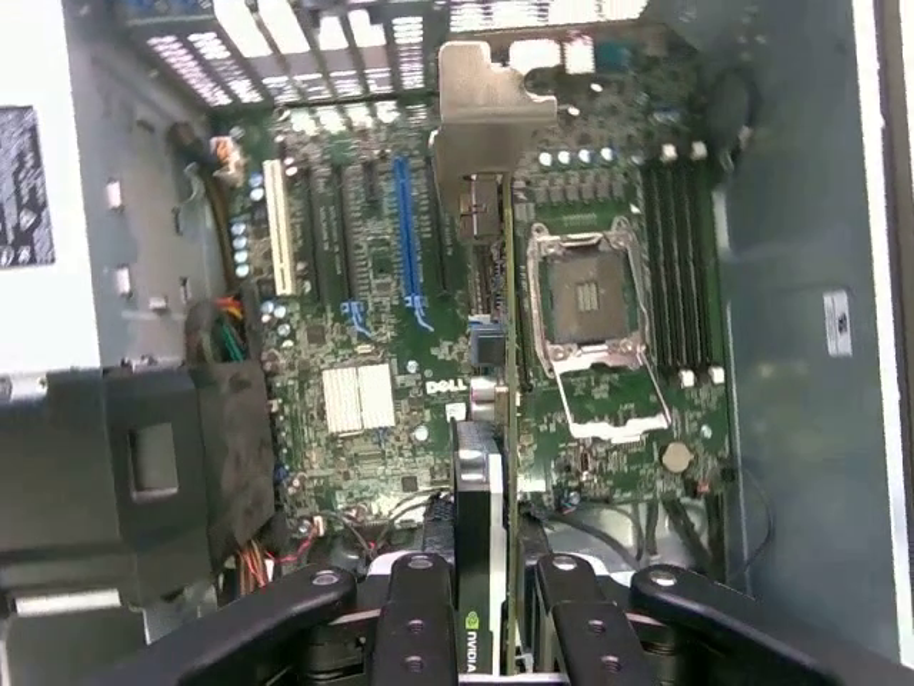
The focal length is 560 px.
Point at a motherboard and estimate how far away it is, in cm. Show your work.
Position in the image: (382, 315)
Opposite edges: (255, 316), (715, 260)
Span in the image = sqrt((715 - 255)^2 + (316 - 260)^2) = 463 px
Actual span ≈ 30.9 cm
Distance from the camera = focal length * actual span / span in the image = 560 * 30.9 / 463 = 37.4 cm
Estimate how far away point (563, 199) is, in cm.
37.5
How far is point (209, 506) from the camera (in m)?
0.263
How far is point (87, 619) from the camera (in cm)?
24.0
